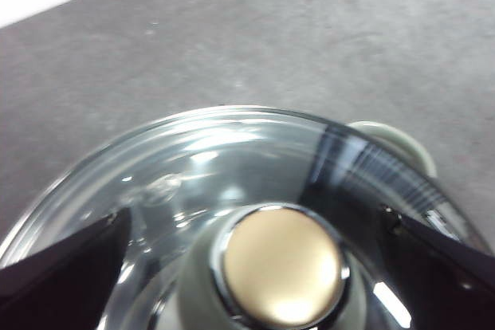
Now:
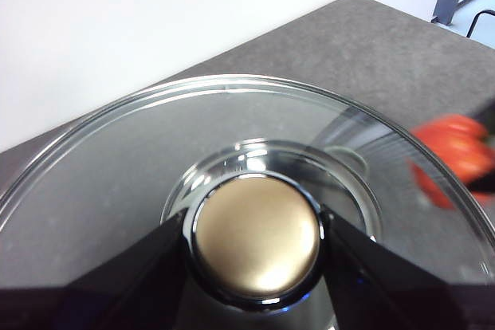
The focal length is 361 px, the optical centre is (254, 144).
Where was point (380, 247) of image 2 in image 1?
on the gripper
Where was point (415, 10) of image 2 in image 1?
out of view
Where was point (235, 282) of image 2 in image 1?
moved
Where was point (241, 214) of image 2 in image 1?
moved
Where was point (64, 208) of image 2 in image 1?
out of view
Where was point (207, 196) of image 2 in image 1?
moved
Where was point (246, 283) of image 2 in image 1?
moved
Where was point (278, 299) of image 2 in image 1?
moved
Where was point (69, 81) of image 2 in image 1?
out of view
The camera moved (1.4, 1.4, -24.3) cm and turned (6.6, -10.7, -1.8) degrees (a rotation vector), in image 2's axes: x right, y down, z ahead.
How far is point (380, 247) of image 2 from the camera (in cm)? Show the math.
In image 1: it moves with the camera, so can't triangulate
Estimated depth: about 9.8 cm
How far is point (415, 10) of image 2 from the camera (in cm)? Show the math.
In image 1: out of view, so can't triangulate
Estimated depth: about 142.3 cm
